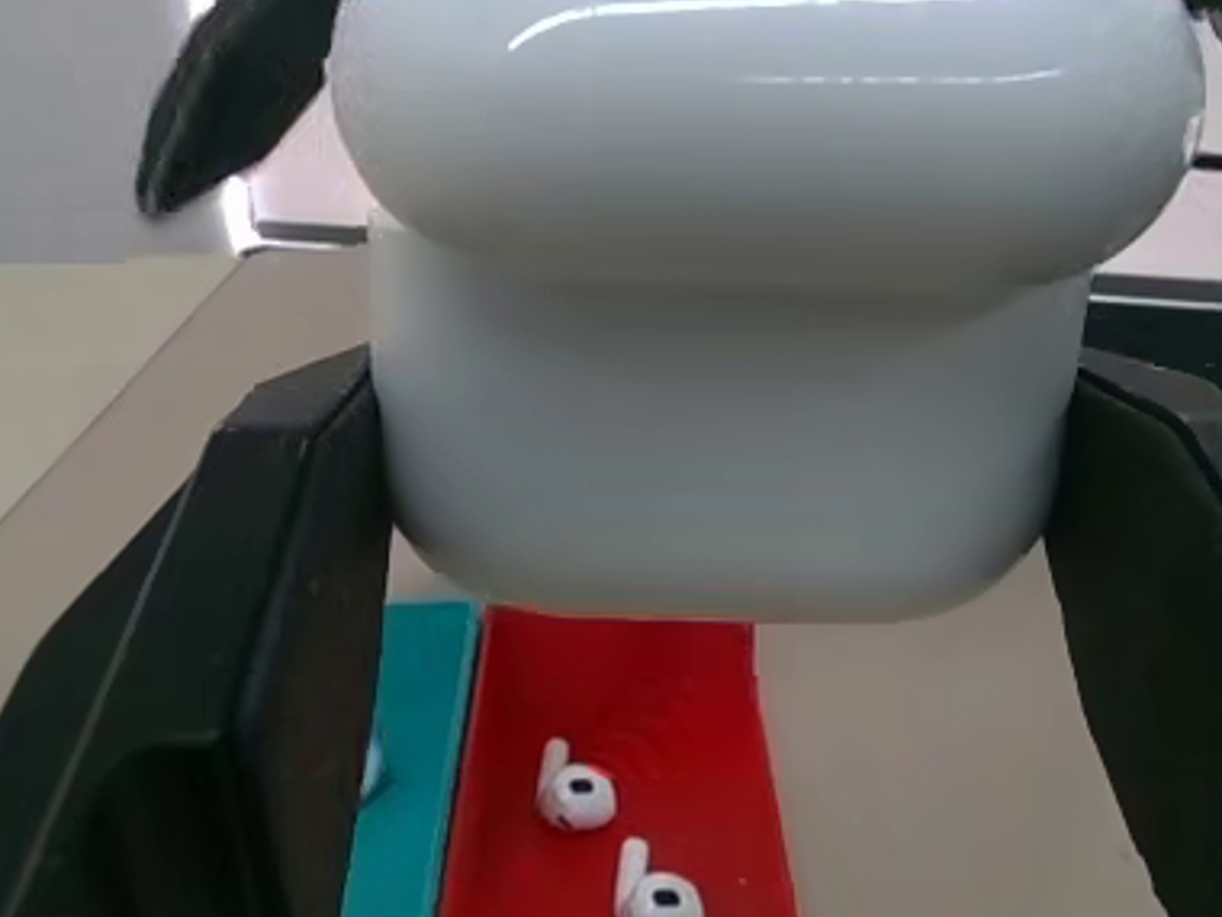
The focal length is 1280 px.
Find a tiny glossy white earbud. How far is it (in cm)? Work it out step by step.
Position in the image: (657, 902)
Endpoints: (615, 892), (699, 892)
Size in the image = 699 - 615 = 84 px
True size ≈ 1.8 cm
Depth = focal length · true size / size in the image = 1280 · 1.8 / 84 = 27.4 cm
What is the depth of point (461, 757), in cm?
29.8
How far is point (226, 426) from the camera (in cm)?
8.3
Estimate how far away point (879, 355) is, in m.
0.085
